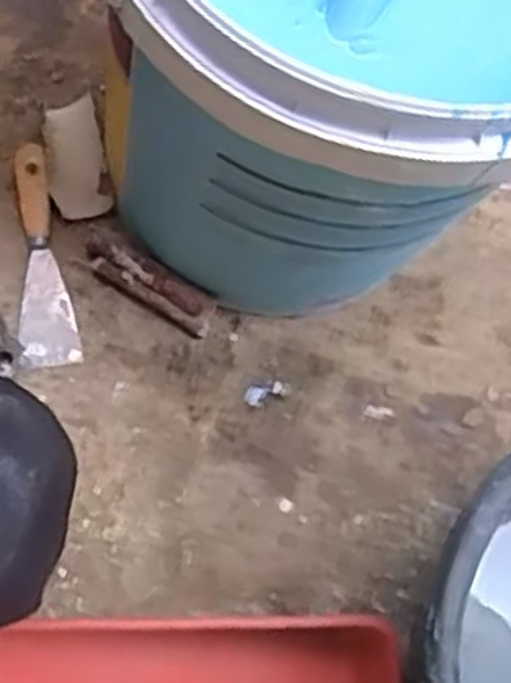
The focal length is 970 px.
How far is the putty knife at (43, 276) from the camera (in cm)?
74.6
